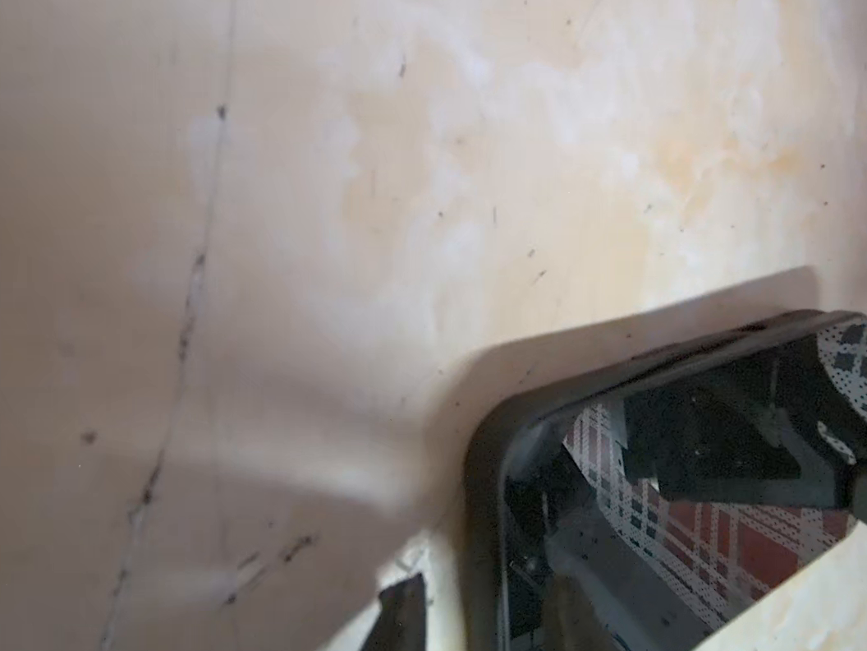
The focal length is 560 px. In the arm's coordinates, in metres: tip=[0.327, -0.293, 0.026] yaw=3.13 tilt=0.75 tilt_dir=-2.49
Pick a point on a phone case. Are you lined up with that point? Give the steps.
Phone case: at (483, 483)
Spot straight below the gripper: (427, 574)
Gap right in the image ≈ 0.007 m
Gap up in the image ≈ 0.018 m
Image right, in the arm's axes = (cos(yaw), sin(yaw)) = (cos(3.13), sin(3.13)) = (-1.000, 0.012)
Image up, in the arm's axes = (-sin(yaw), cos(yaw)) = (-0.012, -1.000)
Move = gap right × image right + gap up × image up = 0.007 × (-1.000, 0.012) + 0.018 × (-0.012, -1.000) = (-0.007, -0.018) m
New position = tip + move = (0.327, -0.293) + (-0.007, -0.018) = (0.320, -0.311) m
Length of the move = √((-0.007)² + (-0.018)²) = 0.019 m
Lined up (within 0.02 m)? 0.019 < 0.02, so yes
